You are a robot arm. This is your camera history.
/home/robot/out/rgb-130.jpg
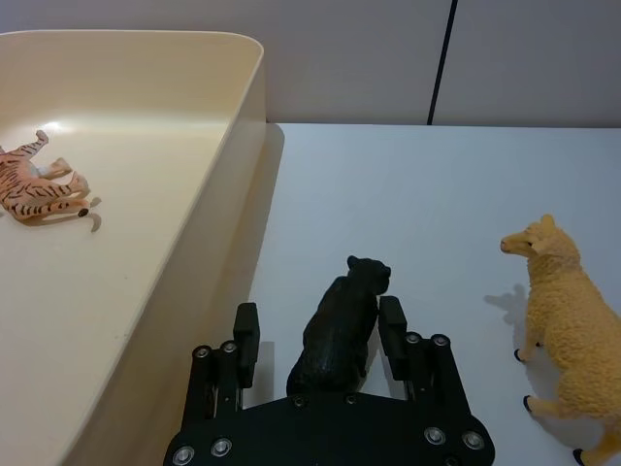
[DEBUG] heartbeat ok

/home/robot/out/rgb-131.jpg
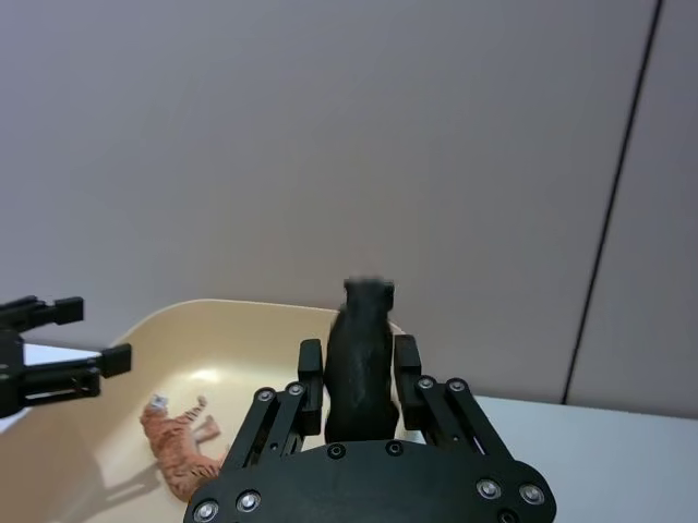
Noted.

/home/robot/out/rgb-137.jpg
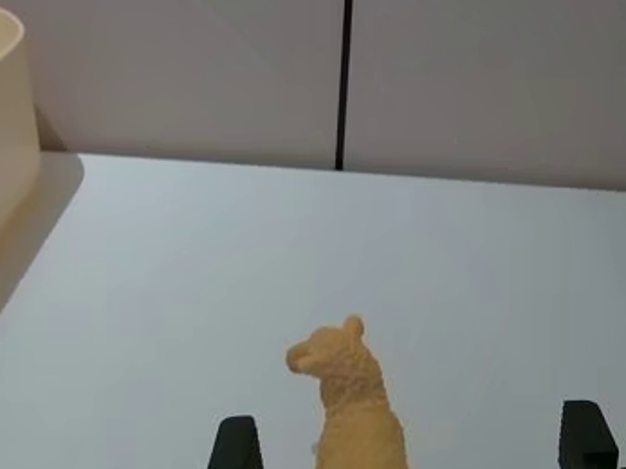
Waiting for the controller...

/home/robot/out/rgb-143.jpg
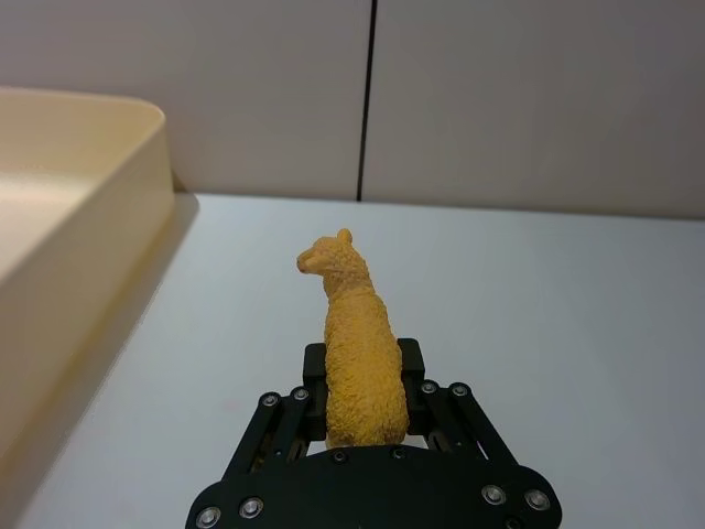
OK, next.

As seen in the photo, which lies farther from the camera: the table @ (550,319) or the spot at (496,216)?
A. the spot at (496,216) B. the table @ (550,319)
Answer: A
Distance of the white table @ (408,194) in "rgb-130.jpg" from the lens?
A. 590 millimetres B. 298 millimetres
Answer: B
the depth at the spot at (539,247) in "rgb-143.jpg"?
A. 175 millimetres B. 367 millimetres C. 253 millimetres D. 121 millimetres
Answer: B
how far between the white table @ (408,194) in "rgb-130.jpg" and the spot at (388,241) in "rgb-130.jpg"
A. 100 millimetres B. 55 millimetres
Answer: B
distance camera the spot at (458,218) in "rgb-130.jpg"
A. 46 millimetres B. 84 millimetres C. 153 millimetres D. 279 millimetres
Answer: D
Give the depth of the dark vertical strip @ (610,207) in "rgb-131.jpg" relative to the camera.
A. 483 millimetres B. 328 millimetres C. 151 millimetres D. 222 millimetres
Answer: B
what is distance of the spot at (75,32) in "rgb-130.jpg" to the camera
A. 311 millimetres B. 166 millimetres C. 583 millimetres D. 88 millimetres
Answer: A
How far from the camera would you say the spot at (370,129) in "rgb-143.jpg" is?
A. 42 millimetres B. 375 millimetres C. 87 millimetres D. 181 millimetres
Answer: B
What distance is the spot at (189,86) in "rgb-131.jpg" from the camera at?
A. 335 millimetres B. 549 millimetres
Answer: A
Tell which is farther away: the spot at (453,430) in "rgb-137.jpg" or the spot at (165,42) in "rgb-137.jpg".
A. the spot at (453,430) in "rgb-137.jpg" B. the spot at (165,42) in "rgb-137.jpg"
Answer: B
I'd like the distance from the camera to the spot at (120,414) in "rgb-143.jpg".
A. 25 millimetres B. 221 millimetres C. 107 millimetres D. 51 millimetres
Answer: B
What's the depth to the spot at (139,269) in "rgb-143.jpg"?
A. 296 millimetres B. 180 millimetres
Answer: A
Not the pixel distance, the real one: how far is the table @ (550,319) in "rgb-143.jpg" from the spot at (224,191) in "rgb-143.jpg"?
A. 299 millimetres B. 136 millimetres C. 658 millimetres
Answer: A
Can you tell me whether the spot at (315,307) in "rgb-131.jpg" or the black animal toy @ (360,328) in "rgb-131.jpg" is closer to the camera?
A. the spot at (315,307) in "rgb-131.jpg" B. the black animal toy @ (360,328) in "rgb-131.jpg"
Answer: B
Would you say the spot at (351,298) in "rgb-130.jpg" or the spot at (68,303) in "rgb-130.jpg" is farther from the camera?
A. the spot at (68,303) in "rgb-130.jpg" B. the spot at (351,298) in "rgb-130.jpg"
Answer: A
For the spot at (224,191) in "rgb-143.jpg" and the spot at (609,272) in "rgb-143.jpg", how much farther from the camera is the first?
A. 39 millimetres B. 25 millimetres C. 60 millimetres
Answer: C
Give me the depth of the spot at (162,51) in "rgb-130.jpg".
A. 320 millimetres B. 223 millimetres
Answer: A
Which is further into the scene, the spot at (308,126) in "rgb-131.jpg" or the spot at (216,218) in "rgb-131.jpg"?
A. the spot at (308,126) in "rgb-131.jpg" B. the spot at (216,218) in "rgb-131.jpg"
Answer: B
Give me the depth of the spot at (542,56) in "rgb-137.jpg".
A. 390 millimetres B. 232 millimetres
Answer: A
